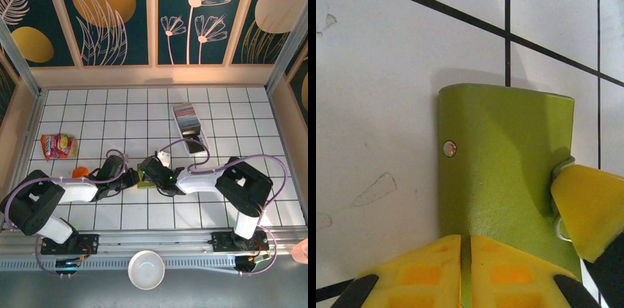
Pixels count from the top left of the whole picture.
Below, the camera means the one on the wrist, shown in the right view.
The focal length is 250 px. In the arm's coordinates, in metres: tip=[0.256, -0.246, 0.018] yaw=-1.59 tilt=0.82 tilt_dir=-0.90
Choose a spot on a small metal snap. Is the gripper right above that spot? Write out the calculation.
Small metal snap: pixel (449, 149)
Going straight down, the gripper lands at: (446, 240)
Gap right in the image ≈ -0.006 m
Gap up in the image ≈ 0.037 m
Image right, in the arm's axes = (cos(yaw), sin(yaw)) = (cos(-1.59), sin(-1.59)) = (-0.019, -1.000)
Image up, in the arm's axes = (-sin(yaw), cos(yaw)) = (1.000, -0.019)
Move = gap right × image right + gap up × image up = -0.006 × (-0.019, -1.000) + 0.037 × (1.000, -0.019) = (0.037, 0.005) m
Target = tip + move = (0.256, -0.246) + (0.037, 0.005) = (0.293, -0.241) m
Length of the move = √(0.037² + 0.005²) = 0.037 m
Lined up (within 0.02 m)? 0.037 ≥ 0.02, so no
